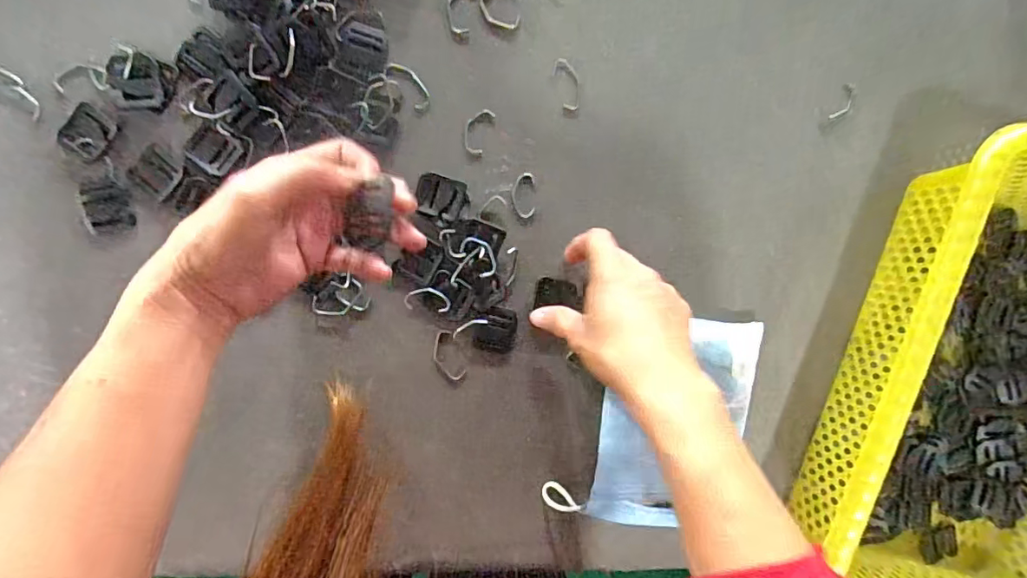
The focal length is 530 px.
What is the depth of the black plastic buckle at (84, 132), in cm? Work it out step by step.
Opposite edges: (66, 120), (111, 147)
Physical span ~ 3.5 cm
Span in the image = sqrt((111 - 66)**2 + (147 - 120)**2) = 52 px
Distance from the camera = focal length * physical span / span in the image = 530 * 3.5 / 52 = 35.7 cm
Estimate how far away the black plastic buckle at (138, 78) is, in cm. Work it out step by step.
Opposite edges: (107, 81), (163, 81)
Physical span ~ 3.7 cm
Span in the image = 163 - 107 = 56 px
Distance from the camera = focal length * physical span / span in the image = 530 * 3.7 / 56 = 35.0 cm
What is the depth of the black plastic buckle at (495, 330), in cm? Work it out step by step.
Opposite edges: (495, 306), (495, 353)
Physical span ~ 3.5 cm
Span in the image = 353 - 306 = 47 px
Distance from the camera = focal length * physical span / span in the image = 530 * 3.5 / 47 = 39.5 cm
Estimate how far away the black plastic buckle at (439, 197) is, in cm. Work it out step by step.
Opposite edges: (416, 197), (469, 198)
Physical span ~ 3.8 cm
Span in the image = sqrt((469 - 416)**2 + (198 - 197)**2) = 53 px
Distance from the camera = focal length * physical span / span in the image = 530 * 3.8 / 53 = 38.0 cm
